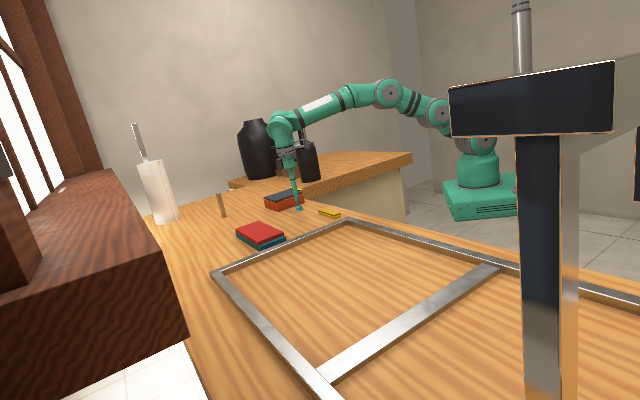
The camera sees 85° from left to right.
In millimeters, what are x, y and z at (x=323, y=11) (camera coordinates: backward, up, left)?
(-2921, 1584, -29)

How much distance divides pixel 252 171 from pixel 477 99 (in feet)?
6.818

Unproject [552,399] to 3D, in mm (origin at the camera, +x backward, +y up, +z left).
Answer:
(-226, -130, -151)

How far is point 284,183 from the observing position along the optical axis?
1.952m

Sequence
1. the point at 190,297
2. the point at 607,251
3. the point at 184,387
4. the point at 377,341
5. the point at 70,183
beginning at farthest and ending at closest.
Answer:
the point at 607,251, the point at 184,387, the point at 70,183, the point at 190,297, the point at 377,341

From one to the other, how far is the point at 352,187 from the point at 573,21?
2.273 m

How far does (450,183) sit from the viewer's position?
4.725 ft

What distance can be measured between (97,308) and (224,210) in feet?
3.577

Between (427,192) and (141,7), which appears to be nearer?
(141,7)

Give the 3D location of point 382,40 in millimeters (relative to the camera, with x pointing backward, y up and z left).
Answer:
(-3290, 1510, -592)

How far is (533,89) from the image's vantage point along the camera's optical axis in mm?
164

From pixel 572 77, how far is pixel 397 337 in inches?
19.18

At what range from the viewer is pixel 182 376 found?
6.449 feet

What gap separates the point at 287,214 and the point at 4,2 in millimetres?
1836

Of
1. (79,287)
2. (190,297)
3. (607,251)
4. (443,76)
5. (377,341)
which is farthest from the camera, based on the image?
(443,76)

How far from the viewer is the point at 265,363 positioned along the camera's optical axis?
0.567m

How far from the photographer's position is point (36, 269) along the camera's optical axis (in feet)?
1.466

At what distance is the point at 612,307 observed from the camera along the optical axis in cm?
54.1

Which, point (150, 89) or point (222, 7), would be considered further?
point (222, 7)

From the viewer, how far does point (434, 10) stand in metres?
3.599

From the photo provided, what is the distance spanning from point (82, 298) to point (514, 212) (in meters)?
1.227

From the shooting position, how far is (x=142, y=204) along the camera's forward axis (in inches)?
93.48

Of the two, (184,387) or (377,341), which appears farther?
(184,387)
